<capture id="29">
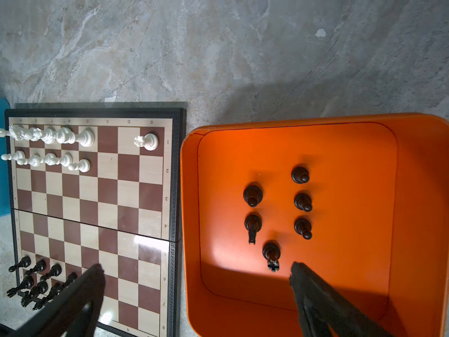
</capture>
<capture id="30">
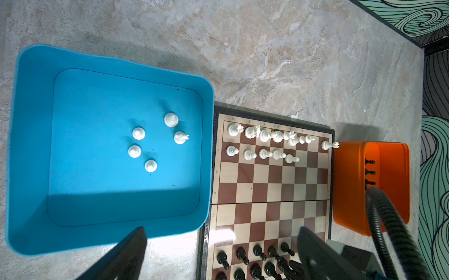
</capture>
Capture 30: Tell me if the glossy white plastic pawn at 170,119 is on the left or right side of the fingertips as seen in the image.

left

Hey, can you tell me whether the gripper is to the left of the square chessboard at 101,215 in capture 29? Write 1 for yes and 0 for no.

0

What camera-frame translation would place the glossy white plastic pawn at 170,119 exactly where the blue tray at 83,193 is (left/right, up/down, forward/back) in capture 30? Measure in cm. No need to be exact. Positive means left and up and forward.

[+10, -9, -3]

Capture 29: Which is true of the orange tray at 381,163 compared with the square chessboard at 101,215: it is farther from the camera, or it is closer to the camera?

closer

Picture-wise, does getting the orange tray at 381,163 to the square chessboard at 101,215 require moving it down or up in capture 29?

down

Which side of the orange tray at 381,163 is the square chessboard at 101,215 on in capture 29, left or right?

left

